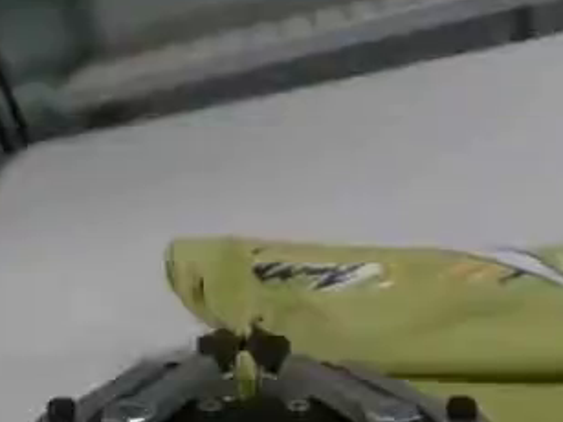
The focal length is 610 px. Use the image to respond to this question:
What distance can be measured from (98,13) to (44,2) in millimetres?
134

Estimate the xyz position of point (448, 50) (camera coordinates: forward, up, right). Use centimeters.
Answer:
(135.3, 34.8, 35.5)

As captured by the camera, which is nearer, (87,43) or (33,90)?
(33,90)

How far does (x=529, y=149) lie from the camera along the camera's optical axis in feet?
1.330

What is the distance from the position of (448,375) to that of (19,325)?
0.785 ft

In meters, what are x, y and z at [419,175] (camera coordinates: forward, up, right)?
(0.406, 0.023, 0.087)

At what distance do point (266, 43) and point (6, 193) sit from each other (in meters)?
0.604

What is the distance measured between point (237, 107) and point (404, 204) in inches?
10.27

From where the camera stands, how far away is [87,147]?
586mm

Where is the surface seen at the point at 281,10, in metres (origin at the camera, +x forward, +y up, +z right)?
(1.182, 0.392, -0.003)

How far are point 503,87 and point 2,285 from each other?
0.405 m

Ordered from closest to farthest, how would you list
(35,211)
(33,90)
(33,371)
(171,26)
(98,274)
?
(33,371) < (98,274) < (35,211) < (33,90) < (171,26)

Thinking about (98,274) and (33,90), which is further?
(33,90)

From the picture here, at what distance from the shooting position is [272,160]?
0.471 meters

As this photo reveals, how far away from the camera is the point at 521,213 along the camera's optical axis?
346mm

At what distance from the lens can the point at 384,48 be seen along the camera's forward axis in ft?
4.418

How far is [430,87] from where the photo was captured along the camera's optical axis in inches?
20.95

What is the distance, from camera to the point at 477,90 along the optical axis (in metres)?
0.503

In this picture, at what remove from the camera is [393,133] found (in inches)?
18.42

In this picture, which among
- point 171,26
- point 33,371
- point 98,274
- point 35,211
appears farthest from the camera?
point 171,26

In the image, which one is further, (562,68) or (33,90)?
(33,90)

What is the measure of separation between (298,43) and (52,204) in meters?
0.626

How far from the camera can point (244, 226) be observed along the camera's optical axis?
1.282 feet
